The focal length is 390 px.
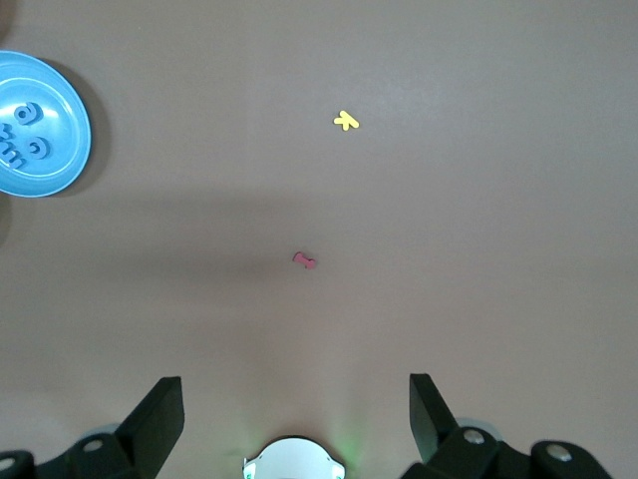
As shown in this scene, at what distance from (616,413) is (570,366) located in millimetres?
143

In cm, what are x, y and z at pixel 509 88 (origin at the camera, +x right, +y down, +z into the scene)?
(27.8, -22.5, 56.4)

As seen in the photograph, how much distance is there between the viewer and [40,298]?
2.081 feet

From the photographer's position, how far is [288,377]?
2.231 feet

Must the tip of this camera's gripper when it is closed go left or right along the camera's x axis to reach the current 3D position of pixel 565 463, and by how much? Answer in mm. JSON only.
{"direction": "right", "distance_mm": 69}

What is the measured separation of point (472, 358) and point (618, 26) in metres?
0.552

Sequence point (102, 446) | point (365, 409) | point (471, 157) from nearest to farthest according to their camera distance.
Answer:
1. point (102, 446)
2. point (471, 157)
3. point (365, 409)

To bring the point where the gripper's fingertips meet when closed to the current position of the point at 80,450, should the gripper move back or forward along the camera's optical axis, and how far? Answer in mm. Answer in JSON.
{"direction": "back", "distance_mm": 61}

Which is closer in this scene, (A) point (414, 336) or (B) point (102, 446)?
(B) point (102, 446)

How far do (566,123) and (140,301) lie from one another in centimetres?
73.2

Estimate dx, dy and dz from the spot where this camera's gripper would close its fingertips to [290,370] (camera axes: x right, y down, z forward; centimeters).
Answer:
(-4.3, 16.8, 51.3)

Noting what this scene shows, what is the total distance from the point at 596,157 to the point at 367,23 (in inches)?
16.00

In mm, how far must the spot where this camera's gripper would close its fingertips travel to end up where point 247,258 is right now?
473

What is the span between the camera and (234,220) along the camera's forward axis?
60.6 centimetres

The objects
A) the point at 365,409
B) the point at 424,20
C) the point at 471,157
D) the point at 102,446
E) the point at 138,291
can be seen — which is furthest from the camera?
the point at 365,409

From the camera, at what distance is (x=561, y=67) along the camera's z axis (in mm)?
558

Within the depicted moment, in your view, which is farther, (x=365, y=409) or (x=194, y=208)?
(x=365, y=409)

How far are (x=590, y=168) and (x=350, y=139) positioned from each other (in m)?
0.380

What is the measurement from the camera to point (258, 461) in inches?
27.34

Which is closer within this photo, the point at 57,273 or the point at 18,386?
the point at 57,273

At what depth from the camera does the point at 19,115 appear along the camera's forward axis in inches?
21.70

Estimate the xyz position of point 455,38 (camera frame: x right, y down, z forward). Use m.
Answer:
(0.191, -0.289, 0.546)

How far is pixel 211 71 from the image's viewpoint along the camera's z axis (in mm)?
551

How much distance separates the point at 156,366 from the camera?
2.198 ft

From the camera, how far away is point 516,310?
0.656 m

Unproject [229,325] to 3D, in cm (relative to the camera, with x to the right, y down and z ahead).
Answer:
(-15.5, 14.3, 65.3)

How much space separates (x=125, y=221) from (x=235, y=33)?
1.076 feet
